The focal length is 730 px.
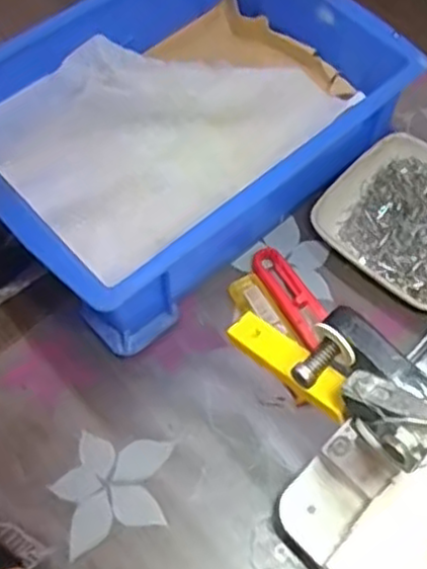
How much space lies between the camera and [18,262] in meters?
0.436

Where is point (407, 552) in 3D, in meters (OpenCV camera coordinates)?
(0.085, 0.115, 0.324)

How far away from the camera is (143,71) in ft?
1.525

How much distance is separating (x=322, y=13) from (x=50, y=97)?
0.179 meters

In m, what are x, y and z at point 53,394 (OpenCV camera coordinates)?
(-0.085, 0.058, 0.405)

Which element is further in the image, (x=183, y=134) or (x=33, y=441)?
(x=183, y=134)

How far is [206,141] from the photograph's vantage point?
17.89 inches

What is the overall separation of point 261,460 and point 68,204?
18.5 cm

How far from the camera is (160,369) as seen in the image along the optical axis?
409mm

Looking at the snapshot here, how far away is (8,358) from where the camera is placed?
1.353 ft

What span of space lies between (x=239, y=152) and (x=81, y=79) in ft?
0.357

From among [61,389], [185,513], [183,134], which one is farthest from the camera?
[183,134]

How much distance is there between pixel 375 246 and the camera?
423 mm

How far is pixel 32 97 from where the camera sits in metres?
0.449

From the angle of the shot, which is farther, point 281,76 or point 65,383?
point 281,76

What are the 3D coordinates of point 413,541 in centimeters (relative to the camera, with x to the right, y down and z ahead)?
(8.8, 11.2, 32.7)

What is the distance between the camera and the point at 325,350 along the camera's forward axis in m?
0.270

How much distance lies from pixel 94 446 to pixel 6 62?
0.740 ft

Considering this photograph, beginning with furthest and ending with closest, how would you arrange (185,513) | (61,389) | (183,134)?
(183,134), (61,389), (185,513)

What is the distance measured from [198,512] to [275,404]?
6.7 cm

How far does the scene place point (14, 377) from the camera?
1.343 feet

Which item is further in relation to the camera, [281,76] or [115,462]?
[281,76]

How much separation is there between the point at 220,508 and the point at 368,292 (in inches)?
5.84
